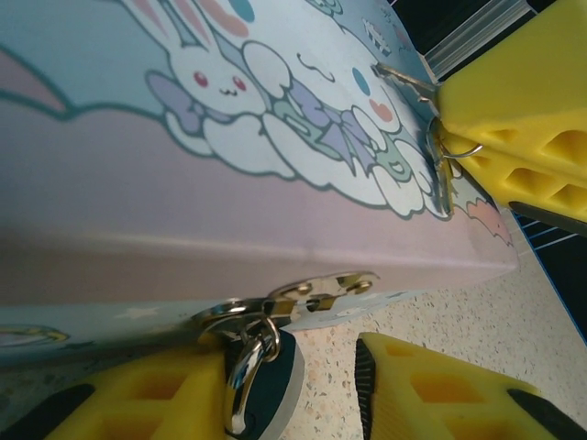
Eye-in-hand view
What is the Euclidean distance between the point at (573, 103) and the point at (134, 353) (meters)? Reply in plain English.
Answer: From the point at (573, 103) to the point at (134, 353) it is 0.114 meters.
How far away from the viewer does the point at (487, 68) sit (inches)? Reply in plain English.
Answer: The distance from the camera to the point at (487, 68) is 3.4 inches.
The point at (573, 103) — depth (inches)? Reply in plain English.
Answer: From the viewpoint of this photo, the point at (573, 103) is 2.8 inches away.
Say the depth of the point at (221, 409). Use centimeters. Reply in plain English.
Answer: The camera sees the point at (221, 409) at a depth of 7.0 centimeters.
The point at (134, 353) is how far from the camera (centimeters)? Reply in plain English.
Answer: The point at (134, 353) has a depth from the camera of 9.0 centimeters.
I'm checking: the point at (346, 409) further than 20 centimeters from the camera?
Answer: no
